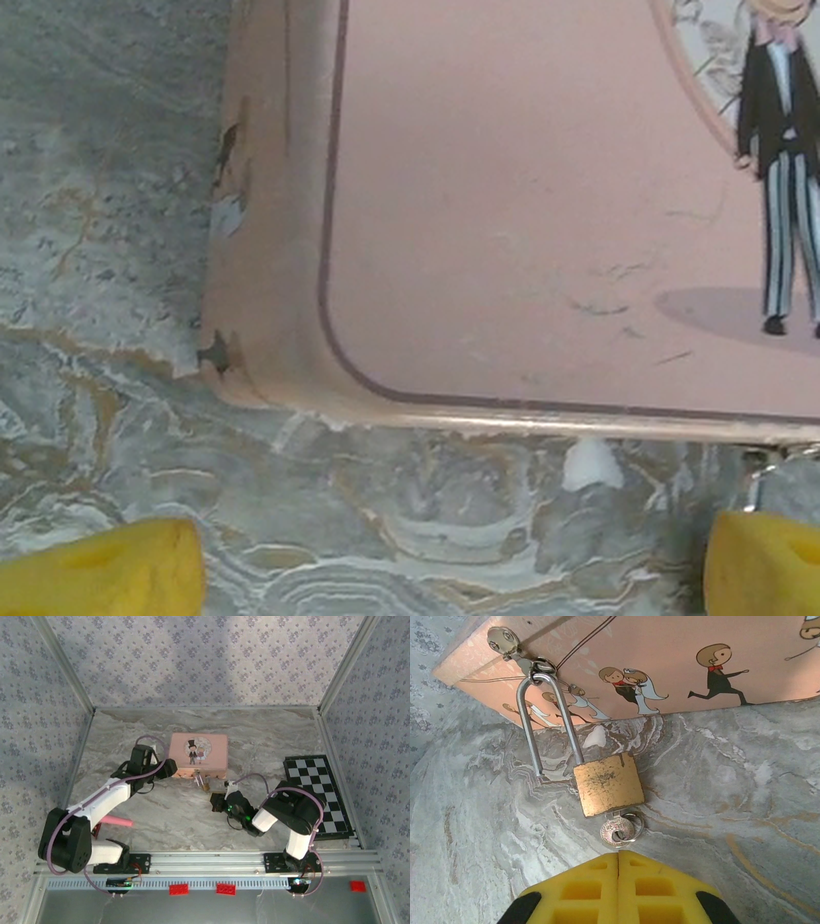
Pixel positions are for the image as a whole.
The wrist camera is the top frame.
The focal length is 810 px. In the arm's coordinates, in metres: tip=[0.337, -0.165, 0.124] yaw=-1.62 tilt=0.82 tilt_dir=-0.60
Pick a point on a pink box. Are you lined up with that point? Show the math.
Pink box: pixel (553, 175)
Where the gripper would land if lowered vertically: (224, 505)
Offset right in the image ~ 0.030 m
Offset up in the image ~ 0.057 m
Image right, in the arm's axes = (cos(yaw), sin(yaw)) = (cos(-1.62), sin(-1.62)) = (-0.049, -0.999)
Image up, in the arm's axes = (-sin(yaw), cos(yaw)) = (0.999, -0.049)
Move = offset right * image right + offset up * image up = 0.030 * (-0.049, -0.999) + 0.057 * (0.999, -0.049) = (0.055, -0.033) m
New position = tip + move = (0.337, -0.165) + (0.055, -0.033) = (0.392, -0.198) m
Length of the move = sqrt(0.055**2 + (-0.033)**2) = 0.064 m
Lined up (within 0.02 m)? 0.064 >= 0.02, so no
